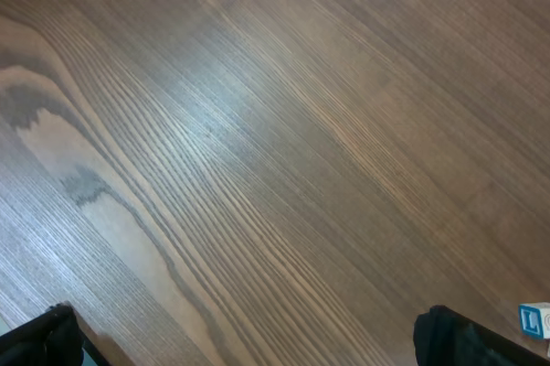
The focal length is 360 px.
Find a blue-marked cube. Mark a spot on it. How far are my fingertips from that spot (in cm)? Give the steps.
Where the fingertips would meet: at (250, 326), depth ≈ 9.5 cm
Blue-marked cube: at (546, 318), depth ≈ 35.8 cm
Forward = object depth - fingertip depth = 35.8 - 9.5 = 26.3 cm
Right of the fingertips ≈ 29.6 cm
Down from the fingertips ≈ 8.6 cm
Straight-line distance = √(forward² + right² + down²) = √(26.3² + 29.6² + 8.6²) = 40.5 cm
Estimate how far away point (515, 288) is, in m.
0.392
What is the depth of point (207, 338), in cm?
38.7
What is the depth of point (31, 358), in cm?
7.6
